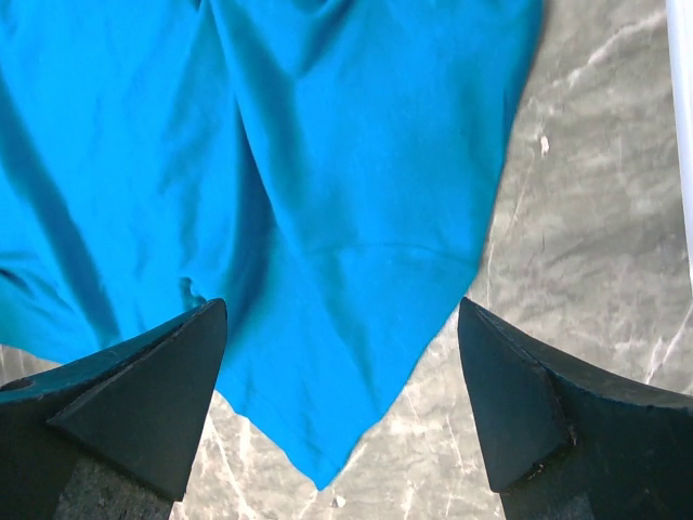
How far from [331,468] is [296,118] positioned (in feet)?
0.751

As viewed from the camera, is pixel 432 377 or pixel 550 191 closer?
pixel 550 191

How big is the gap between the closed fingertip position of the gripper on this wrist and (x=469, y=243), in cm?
10.3

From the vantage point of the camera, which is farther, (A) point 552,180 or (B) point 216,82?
(B) point 216,82

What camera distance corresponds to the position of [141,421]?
0.091 metres

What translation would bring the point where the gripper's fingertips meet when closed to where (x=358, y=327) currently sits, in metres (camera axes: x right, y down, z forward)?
(0.008, 0.024, 0.109)

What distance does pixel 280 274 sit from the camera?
0.271 meters

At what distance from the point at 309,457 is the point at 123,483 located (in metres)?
0.230

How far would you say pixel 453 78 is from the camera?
0.691 feet

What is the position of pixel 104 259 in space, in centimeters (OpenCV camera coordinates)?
(-19.5, 0.1, 32.8)

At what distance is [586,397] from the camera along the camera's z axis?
0.068 m

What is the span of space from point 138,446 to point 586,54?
0.732ft

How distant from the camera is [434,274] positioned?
23.5 cm

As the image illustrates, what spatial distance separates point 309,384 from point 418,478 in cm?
9.1

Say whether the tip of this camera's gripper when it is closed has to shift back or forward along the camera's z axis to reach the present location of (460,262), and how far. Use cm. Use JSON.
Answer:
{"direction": "forward", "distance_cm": 7.9}

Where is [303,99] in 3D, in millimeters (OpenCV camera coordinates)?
(-29, -90, 241)

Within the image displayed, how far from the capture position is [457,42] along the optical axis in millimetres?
207

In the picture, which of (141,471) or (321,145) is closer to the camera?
(141,471)

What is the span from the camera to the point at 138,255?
0.313m

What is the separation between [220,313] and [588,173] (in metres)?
0.175

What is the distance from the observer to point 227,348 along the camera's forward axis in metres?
0.300

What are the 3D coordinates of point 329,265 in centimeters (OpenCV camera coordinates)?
(-1.5, 0.5, 25.6)

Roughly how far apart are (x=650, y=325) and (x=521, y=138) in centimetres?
10.9

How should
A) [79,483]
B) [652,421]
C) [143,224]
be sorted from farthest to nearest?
[143,224], [79,483], [652,421]

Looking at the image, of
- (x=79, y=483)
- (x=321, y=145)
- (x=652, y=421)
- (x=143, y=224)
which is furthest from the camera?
(x=143, y=224)

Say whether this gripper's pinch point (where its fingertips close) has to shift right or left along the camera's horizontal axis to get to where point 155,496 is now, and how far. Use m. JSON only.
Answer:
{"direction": "left", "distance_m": 0.041}

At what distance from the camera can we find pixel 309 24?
0.736 ft
